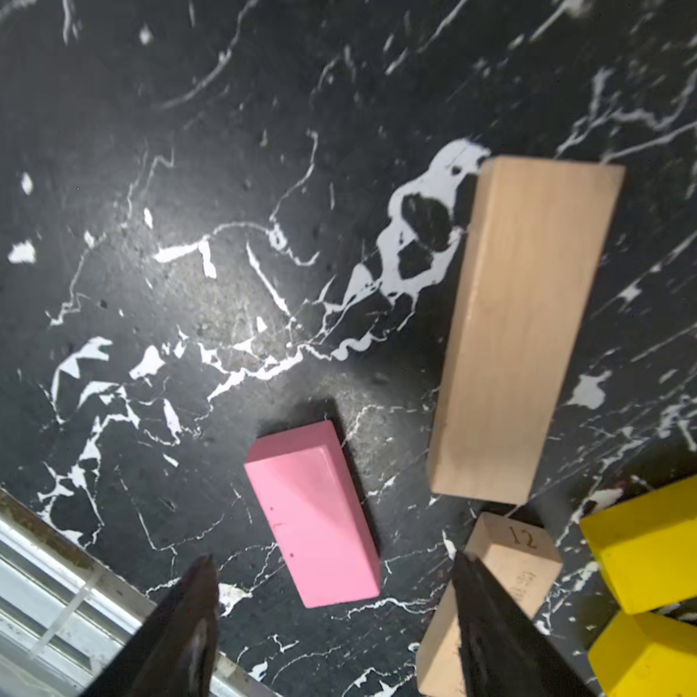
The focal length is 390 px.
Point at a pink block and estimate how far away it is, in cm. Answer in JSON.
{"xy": [312, 513], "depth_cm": 12.8}
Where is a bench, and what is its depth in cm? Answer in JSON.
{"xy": [99, 181], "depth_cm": 11.4}
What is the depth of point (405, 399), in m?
0.127
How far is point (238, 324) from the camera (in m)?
0.125
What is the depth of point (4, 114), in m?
0.110
